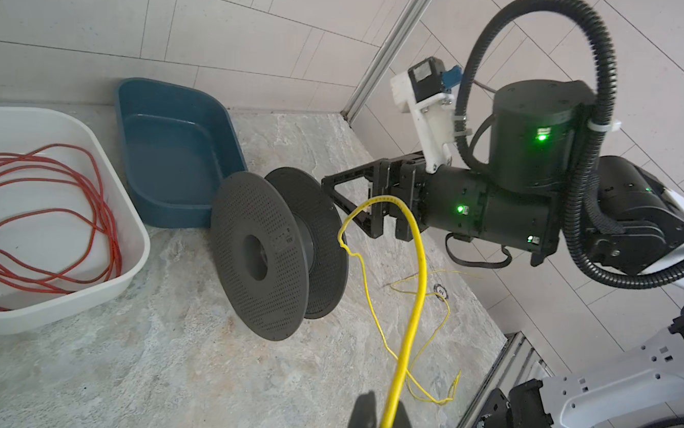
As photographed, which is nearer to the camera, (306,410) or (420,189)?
(420,189)

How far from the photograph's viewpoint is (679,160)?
0.57m

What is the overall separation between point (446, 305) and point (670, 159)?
497mm

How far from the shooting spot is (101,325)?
40.9 centimetres

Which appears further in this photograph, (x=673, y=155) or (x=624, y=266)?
(x=673, y=155)

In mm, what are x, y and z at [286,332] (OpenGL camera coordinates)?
(-64, -132, -412)

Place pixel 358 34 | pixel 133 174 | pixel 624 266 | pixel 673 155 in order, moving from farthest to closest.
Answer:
pixel 358 34, pixel 673 155, pixel 133 174, pixel 624 266

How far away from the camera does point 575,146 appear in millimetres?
220

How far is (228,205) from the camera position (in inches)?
17.76

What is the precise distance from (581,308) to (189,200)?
0.82m

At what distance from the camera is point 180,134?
24.87 inches

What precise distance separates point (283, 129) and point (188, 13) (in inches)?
10.87

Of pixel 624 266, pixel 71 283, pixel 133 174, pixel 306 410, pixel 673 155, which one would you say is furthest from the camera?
pixel 673 155

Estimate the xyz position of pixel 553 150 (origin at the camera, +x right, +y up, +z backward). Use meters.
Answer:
(0.142, 0.039, -0.217)

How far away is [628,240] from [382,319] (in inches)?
17.34

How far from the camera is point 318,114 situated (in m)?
0.92

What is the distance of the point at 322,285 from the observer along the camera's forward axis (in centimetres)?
45.1

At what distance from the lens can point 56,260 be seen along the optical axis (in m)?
0.42

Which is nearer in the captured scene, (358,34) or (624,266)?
(624,266)

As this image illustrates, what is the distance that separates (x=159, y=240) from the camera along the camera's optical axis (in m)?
0.50

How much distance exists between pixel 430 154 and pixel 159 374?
14.69 inches

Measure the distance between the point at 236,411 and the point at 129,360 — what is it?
0.13m

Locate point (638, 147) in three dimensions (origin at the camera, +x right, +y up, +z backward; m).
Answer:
(0.571, 0.119, -0.610)
